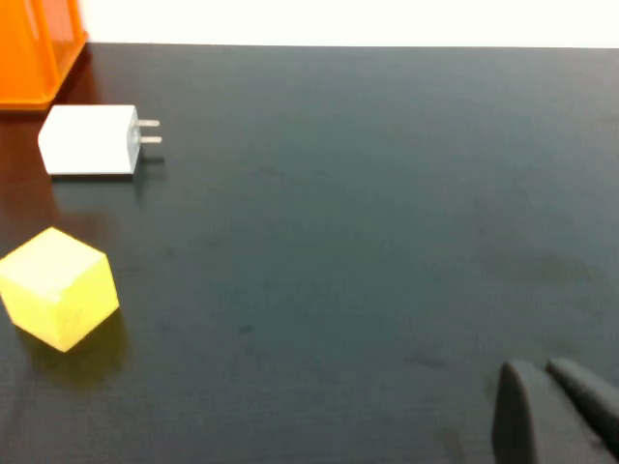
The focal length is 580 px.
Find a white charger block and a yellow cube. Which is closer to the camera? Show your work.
White charger block: at (84, 139), depth ≈ 35.9 cm
Yellow cube: at (56, 282), depth ≈ 25.5 cm
Depths: 25.5 < 35.9
Answer: yellow cube
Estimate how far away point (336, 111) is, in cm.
45.3
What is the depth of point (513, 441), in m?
0.106
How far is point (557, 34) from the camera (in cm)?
56.0
